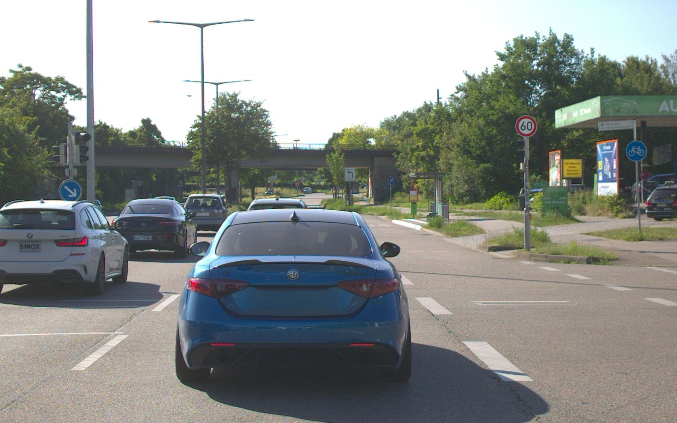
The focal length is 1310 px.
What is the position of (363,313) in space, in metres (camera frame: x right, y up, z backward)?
(0.18, -0.73, -9.49)

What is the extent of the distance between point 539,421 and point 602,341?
16.8ft

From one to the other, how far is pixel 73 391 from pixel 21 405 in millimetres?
778

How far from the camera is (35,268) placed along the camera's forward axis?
1853 centimetres

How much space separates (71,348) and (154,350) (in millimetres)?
859

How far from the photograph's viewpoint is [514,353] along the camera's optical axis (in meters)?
12.9

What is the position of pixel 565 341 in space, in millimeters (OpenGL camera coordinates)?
(2421, -1382, -14049)

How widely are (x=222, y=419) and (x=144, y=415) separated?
0.59 m

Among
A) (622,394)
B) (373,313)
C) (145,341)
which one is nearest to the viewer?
(373,313)

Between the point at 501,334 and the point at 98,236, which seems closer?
the point at 501,334

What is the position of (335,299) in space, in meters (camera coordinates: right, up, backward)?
(-0.02, -0.62, -9.39)

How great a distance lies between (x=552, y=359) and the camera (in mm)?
12490

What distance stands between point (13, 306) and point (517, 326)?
7.08m

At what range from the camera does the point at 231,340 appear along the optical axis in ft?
30.8

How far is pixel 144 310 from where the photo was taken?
17402mm

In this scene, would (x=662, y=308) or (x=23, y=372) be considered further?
(x=662, y=308)

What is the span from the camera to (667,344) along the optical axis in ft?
45.0

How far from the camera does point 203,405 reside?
9613 mm

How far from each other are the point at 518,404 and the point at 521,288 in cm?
1205

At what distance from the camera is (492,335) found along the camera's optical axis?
14483mm

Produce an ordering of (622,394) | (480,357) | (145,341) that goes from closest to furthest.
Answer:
(622,394) < (480,357) < (145,341)

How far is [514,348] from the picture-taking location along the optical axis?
1328 centimetres
